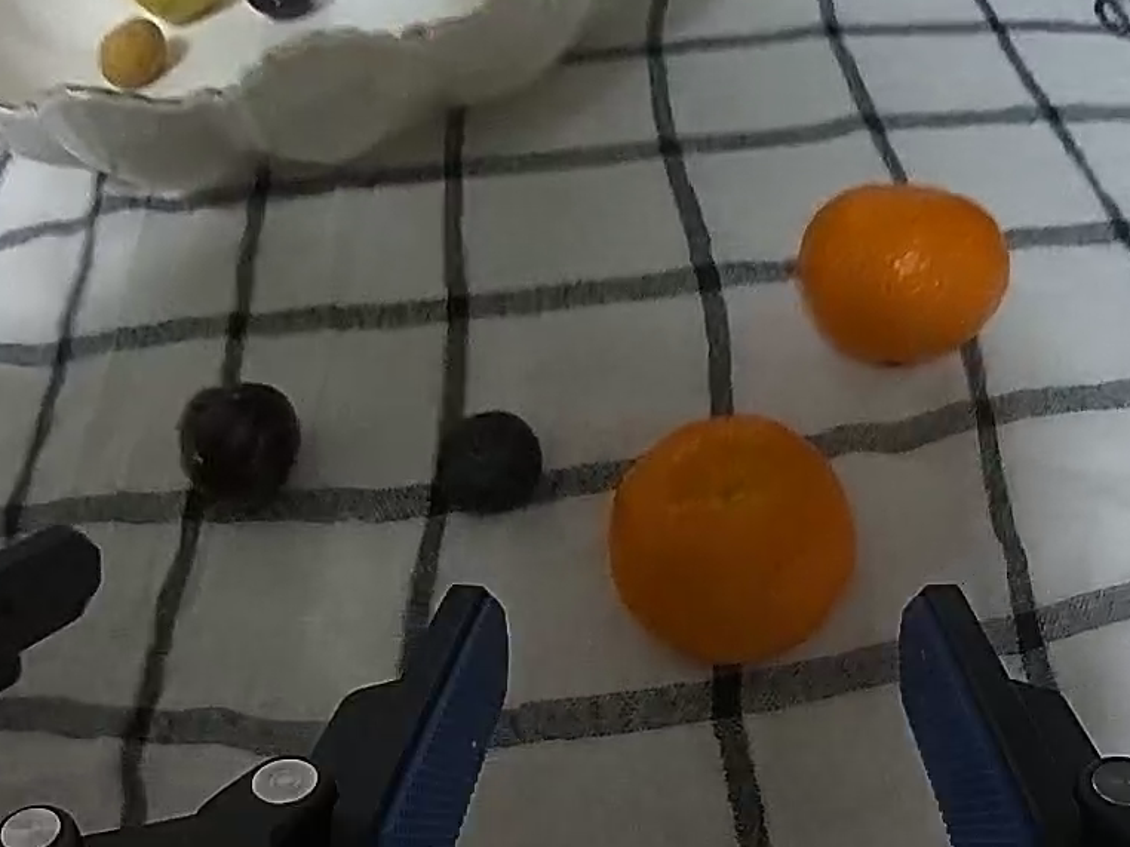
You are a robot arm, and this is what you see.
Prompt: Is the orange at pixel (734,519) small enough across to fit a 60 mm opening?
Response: yes

